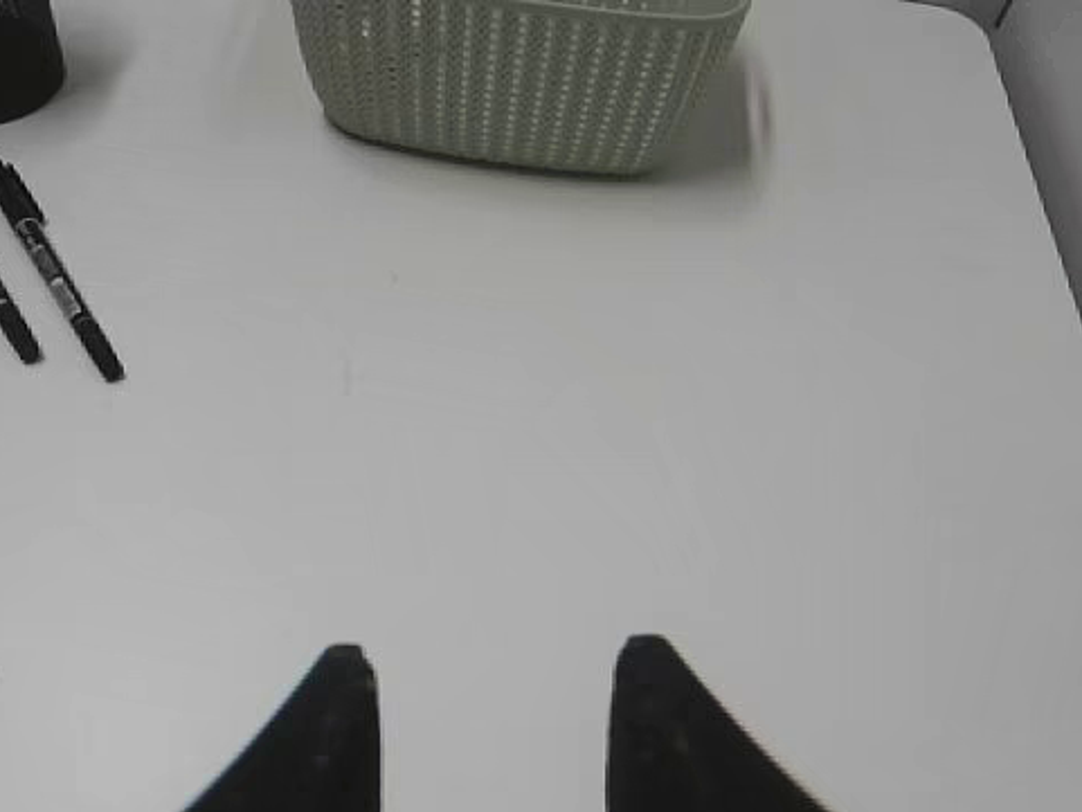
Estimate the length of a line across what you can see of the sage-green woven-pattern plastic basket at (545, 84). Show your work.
Actual size ≈ 16.6 cm
Edge pixels: (316, 86), (702, 86)
Size in pixels = 702 − 316 = 386 px
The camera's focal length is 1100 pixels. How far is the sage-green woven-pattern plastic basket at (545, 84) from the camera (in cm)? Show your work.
Distance from the camera = focal length × actual size / size in pixels = 1100 × 16.6 / 386 = 47.3 cm
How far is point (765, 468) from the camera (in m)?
0.42
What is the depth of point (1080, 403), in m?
0.45
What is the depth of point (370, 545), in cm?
37.9
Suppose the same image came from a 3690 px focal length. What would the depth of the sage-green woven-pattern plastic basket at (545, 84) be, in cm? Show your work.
Distance from the camera = focal length × actual size / size in pixels = 3690 × 16.6 / 386 = 158.7 cm
